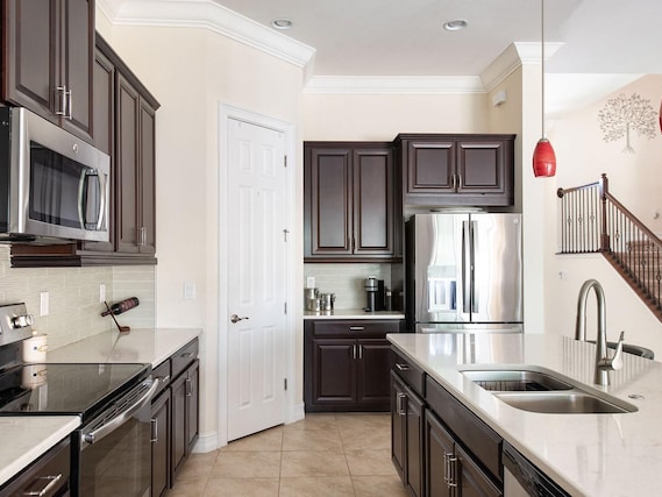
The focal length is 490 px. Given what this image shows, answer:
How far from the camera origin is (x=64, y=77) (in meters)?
1.87

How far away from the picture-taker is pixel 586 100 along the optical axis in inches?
292

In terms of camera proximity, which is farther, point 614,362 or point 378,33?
point 378,33

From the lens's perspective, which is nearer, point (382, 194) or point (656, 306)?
point (382, 194)

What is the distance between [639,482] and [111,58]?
2811mm

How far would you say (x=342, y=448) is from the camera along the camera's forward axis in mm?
3625

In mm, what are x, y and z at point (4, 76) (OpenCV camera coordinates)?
(-1001, -527, 1458)

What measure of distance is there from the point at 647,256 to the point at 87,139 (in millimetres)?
6773

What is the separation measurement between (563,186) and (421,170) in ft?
17.0

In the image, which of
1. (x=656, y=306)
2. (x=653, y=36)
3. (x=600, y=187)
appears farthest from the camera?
(x=600, y=187)

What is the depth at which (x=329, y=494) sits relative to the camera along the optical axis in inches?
115

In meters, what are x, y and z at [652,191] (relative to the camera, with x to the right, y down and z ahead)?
(5.42, -0.96, 8.37)

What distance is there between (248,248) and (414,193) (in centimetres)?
168

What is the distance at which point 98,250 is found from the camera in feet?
7.90

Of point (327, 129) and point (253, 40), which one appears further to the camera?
point (327, 129)

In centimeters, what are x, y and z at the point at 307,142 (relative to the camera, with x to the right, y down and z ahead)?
(-22, -101, 465)

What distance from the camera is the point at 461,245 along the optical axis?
425cm

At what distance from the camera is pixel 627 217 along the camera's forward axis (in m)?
6.68

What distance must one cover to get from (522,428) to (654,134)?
7663 millimetres

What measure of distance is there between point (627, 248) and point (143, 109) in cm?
655

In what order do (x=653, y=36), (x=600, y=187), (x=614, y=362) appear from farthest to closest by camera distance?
(x=600, y=187) > (x=653, y=36) > (x=614, y=362)

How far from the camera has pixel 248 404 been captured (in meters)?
3.75

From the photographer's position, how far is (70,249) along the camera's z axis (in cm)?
220
